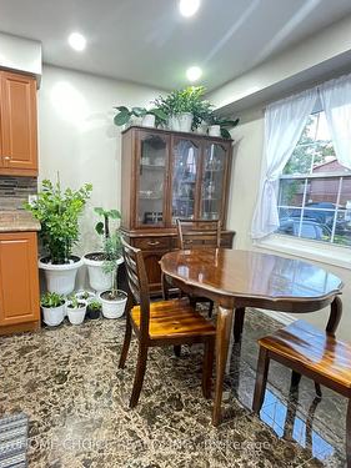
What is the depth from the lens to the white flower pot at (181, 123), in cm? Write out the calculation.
Edges: (168, 122), (192, 122)
Actual size parallel to the image plane ≈ 27.1 cm
Size in the image = 192 − 168 = 24 px
Focal length ≈ 260 px
Distance from the camera = focal length × actual size ÷ size in the image = 260 × 27.1 ÷ 24 = 293.6 cm
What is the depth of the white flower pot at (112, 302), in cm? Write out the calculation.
Edges: (113, 289), (113, 319)
Actual size parallel to the image plane ≈ 29.3 cm
Size in the image = 319 − 289 = 30 px
Distance from the camera = focal length × actual size ÷ size in the image = 260 × 29.3 ÷ 30 = 253.9 cm
